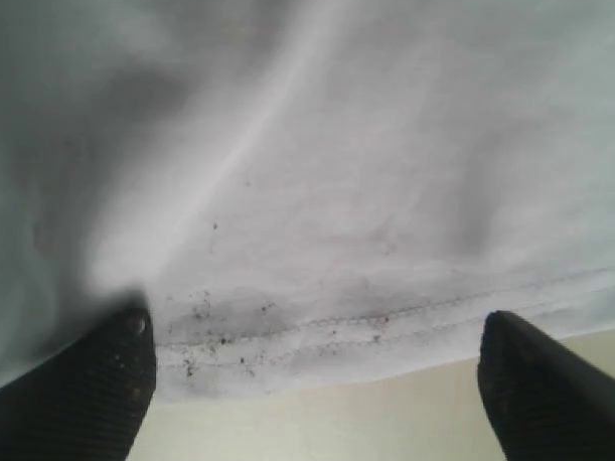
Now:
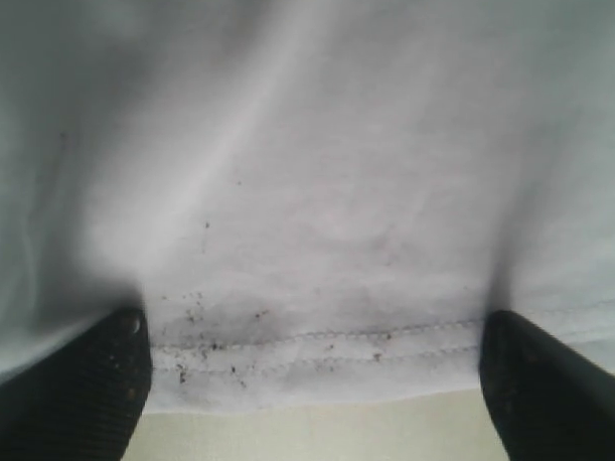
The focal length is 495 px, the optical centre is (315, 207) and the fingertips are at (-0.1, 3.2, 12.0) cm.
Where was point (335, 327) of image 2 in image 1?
[337, 314]
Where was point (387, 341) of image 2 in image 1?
[385, 324]
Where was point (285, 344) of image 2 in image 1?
[290, 333]
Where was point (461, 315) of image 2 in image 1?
[450, 295]
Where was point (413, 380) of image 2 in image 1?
[408, 357]
